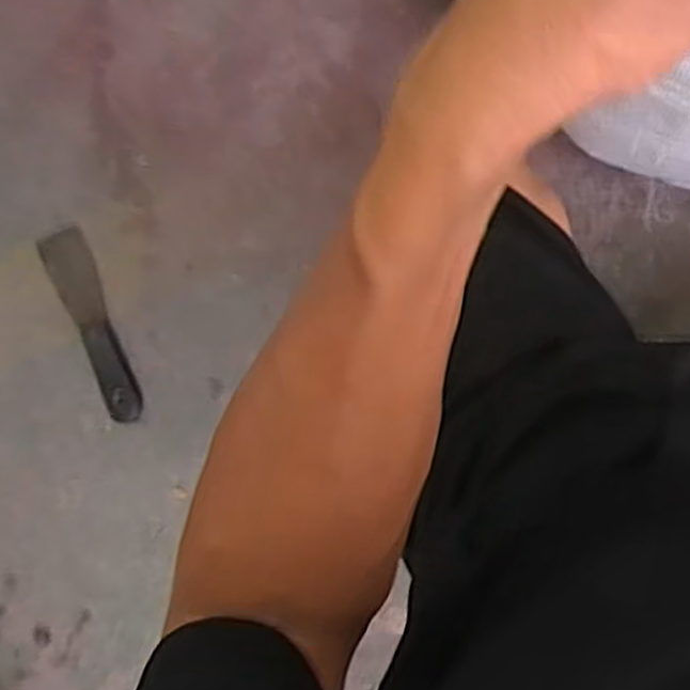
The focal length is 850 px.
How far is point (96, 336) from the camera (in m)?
0.81
